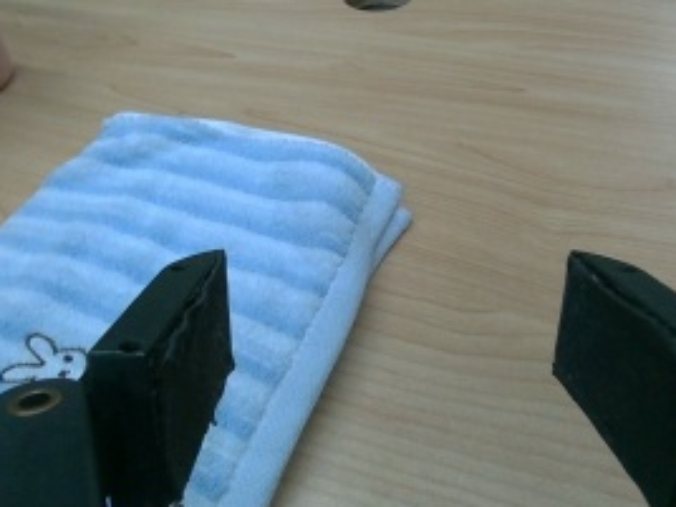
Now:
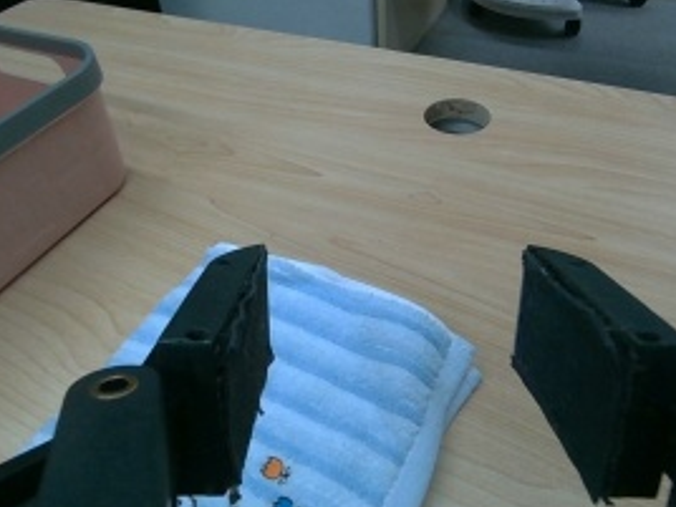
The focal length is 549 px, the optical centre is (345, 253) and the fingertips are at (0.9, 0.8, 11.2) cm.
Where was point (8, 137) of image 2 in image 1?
out of view
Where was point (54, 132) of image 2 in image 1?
out of view
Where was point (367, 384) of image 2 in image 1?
[283, 226]
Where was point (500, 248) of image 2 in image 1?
[428, 105]
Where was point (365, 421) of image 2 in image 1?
[282, 259]
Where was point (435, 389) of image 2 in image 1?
[359, 223]
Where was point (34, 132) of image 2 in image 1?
out of view
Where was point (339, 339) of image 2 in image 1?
[251, 188]
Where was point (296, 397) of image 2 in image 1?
[204, 245]
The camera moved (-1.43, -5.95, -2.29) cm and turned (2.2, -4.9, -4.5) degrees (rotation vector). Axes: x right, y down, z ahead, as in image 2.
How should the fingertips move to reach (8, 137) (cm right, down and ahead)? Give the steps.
Match in image 1: out of view, so can't triangulate
Depth by eye ≈ 27.8 cm
Right of the camera = (x − centre x) × depth / focal length = (8 − 345) × 27.8 / 549 = -17.1 cm
Down from the camera = (y − centre y) × depth / focal length = (137 − 253) × 27.8 / 549 = -5.9 cm
From the fingertips = (right, down, depth) − fingertips = (-17.1, -5.9, 27.8) − (0.9, 0.8, 11.2) = (-18.0, -6.7, 16.6) cm
Between the fingers? no
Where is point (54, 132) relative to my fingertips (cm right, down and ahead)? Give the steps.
Match in image 1: out of view, so can't triangulate
Depth by eye ≈ 30.3 cm
Right of the camera ≈ -16.2 cm
Down from the camera ≈ -6.8 cm
From the fingertips = (right, down, depth) − fingertips = (-16.2, -6.8, 30.3) − (0.9, 0.8, 11.2) = (-17.1, -7.6, 19.1) cm
Between the fingers? no
